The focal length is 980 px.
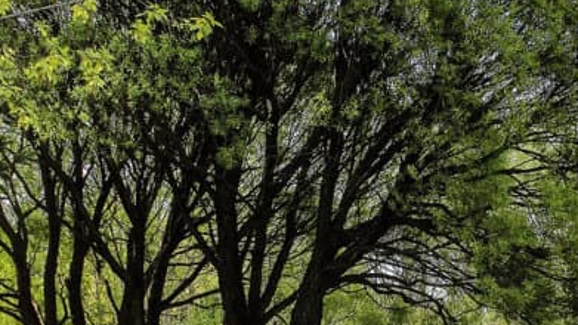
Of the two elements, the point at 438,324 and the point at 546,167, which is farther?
the point at 438,324

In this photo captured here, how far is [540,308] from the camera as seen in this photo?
13.6 m

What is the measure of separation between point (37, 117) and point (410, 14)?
431cm

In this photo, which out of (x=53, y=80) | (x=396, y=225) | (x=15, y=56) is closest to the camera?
(x=53, y=80)

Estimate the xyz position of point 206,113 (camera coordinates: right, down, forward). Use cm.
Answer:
(-97, -60, 1219)

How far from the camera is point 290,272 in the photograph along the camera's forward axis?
20.1m

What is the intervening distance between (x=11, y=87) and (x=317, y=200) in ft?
26.7

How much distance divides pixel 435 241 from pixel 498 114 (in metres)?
5.13

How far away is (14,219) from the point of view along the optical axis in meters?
22.0

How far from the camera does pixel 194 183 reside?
15409 millimetres

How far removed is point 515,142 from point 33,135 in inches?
267

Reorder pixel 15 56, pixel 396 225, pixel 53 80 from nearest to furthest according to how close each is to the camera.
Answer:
pixel 53 80 → pixel 15 56 → pixel 396 225

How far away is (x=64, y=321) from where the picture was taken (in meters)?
18.7

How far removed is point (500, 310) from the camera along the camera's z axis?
13.2m

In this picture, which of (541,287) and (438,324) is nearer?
(541,287)

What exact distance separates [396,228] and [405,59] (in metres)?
4.99

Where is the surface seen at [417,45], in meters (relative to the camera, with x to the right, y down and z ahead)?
(1.56, -1.43, 11.79)

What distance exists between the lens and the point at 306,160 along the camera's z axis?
14452mm

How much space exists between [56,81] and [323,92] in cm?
386

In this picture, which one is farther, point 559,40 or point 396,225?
point 396,225

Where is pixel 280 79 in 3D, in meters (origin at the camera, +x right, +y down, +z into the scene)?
(-0.10, -1.17, 13.88)

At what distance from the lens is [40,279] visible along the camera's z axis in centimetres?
2112

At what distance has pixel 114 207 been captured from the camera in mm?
19204
